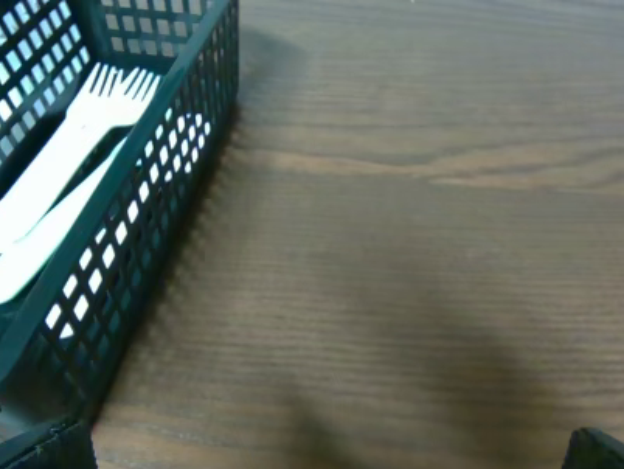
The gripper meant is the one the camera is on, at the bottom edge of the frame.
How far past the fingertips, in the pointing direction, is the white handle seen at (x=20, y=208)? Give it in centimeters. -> Close to 19.0 centimeters.
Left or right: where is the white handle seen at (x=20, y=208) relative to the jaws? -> Left, that's it.
